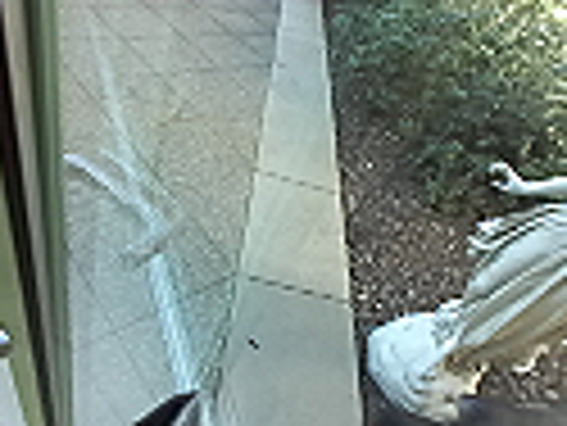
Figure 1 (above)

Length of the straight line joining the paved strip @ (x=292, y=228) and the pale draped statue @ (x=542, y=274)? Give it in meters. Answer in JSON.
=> {"result_m": 0.89}
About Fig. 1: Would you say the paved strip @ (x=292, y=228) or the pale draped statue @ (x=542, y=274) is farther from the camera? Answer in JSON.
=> {"result": "paved strip"}
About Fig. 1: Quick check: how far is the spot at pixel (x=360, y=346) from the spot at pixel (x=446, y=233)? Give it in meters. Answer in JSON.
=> {"result_m": 0.62}
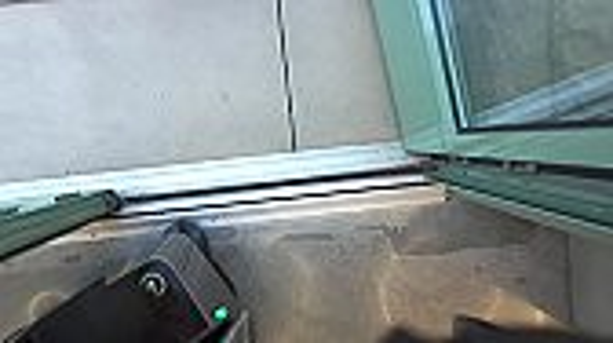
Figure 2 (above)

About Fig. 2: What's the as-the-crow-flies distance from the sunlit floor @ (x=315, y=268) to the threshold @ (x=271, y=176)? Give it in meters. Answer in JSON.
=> {"result_m": 0.34}
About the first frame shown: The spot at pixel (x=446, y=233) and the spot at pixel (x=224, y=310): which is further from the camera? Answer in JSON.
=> {"result": "spot at pixel (x=446, y=233)"}
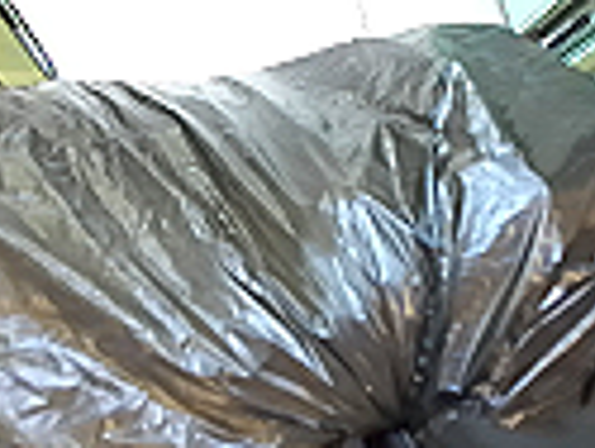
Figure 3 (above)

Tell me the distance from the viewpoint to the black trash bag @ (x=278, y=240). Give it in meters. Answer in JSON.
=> {"result_m": 0.13}
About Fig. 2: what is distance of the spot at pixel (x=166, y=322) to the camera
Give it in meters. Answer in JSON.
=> {"result_m": 0.85}
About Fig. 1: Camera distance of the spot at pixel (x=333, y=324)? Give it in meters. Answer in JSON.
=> {"result_m": 1.45}
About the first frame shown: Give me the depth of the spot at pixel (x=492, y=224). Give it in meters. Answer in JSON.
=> {"result_m": 1.05}
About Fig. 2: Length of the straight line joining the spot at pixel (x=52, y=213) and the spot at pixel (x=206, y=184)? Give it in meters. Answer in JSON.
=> {"result_m": 0.39}
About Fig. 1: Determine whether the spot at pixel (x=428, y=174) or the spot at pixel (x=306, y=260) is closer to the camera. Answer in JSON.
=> {"result": "spot at pixel (x=306, y=260)"}
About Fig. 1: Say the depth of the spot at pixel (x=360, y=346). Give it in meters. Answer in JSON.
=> {"result_m": 1.41}
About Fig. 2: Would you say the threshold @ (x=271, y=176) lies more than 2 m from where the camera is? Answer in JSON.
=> {"result": false}
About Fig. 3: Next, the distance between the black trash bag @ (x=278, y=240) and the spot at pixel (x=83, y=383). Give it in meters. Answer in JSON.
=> {"result_m": 0.07}
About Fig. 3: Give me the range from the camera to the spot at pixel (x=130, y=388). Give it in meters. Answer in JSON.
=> {"result_m": 0.13}
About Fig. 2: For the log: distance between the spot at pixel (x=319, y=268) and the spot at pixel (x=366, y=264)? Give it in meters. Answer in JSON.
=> {"result_m": 0.16}
